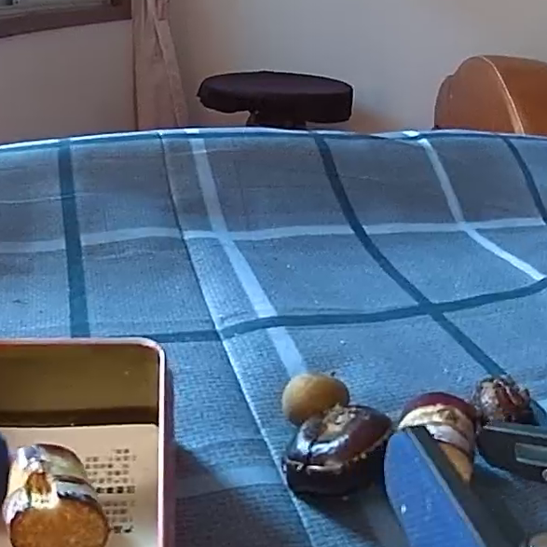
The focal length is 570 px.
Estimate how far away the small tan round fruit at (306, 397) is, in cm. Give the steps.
Real size ~ 2.9 cm
Endpoints: (281, 410), (341, 380)
Size in the image = sqrt((341 - 281)**2 + (410 - 380)**2) = 67 px
Depth = focal length * real size / size in the image = 570 * 2.9 / 67 = 24.7 cm
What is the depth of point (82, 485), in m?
0.17
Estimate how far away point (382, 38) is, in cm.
221.7
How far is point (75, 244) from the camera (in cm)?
37.3
